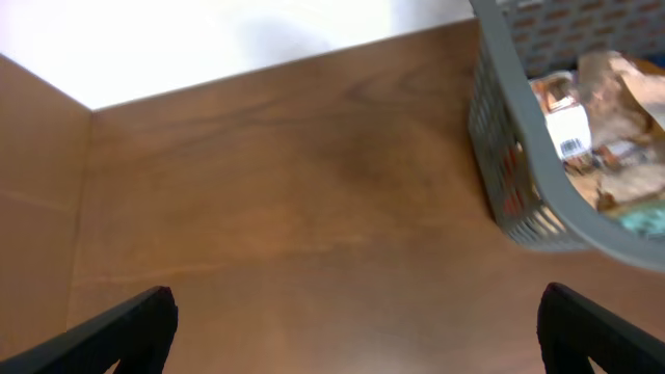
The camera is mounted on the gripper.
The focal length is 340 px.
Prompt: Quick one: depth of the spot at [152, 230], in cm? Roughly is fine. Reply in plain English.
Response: 57 cm or so.

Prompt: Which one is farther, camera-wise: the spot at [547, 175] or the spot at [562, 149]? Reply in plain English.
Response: The spot at [562, 149], by depth.

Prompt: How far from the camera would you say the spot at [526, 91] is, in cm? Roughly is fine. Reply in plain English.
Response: Depth: 23 cm.

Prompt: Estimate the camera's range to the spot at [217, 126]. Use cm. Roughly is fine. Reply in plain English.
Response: 62 cm from the camera.

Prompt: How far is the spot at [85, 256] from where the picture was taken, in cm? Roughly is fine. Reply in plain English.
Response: Roughly 58 cm.

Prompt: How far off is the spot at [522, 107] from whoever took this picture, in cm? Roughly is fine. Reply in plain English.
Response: Approximately 23 cm.

